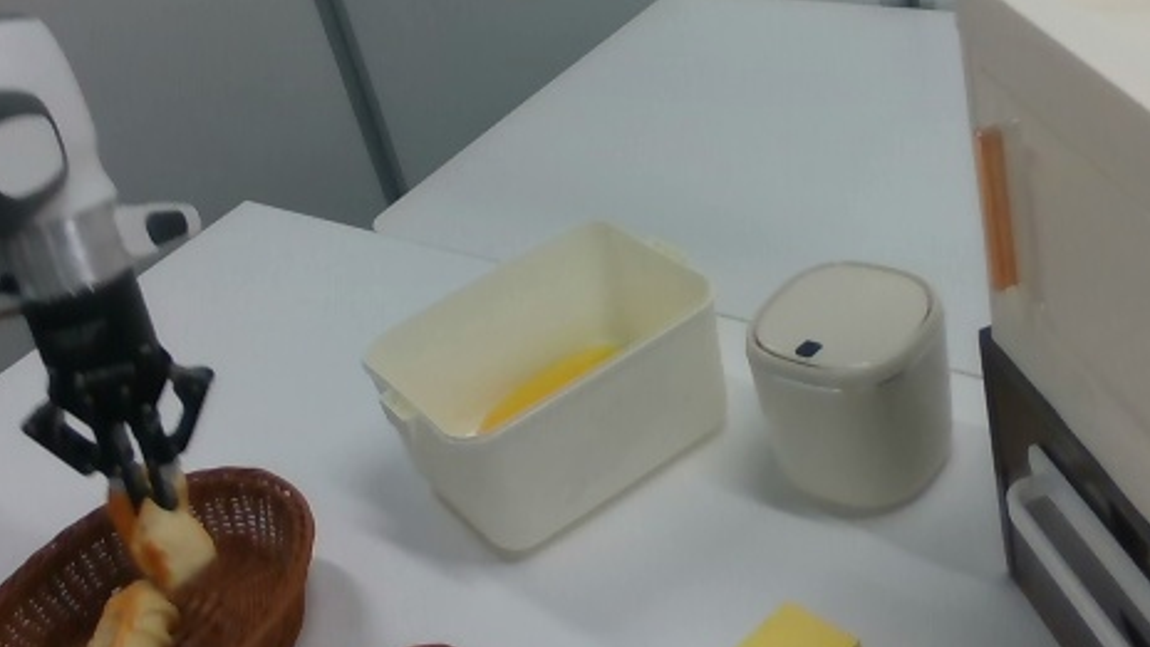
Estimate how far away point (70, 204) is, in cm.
97.8
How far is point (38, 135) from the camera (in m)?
0.924
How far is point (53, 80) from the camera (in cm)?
96.9
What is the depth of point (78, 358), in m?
1.005
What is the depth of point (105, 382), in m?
1.038
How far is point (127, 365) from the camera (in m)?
1.036
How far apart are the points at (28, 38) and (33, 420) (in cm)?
26.8
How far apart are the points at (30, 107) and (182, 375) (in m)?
0.218
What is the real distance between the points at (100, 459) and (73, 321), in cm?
11.7
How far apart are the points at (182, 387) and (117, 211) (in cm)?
13.2
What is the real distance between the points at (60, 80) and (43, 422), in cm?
24.2
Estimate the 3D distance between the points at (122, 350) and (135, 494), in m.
0.116
